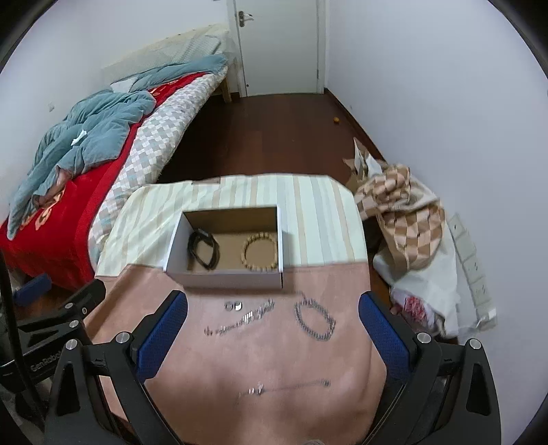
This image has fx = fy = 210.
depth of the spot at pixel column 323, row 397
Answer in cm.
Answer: 23.3 cm.
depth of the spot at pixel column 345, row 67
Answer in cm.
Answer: 128.9 cm.
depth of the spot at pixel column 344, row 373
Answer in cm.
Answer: 25.2 cm.
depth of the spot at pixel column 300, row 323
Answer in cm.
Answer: 30.4 cm.
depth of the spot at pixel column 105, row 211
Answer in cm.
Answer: 43.6 cm.
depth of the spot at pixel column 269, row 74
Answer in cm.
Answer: 177.8 cm.
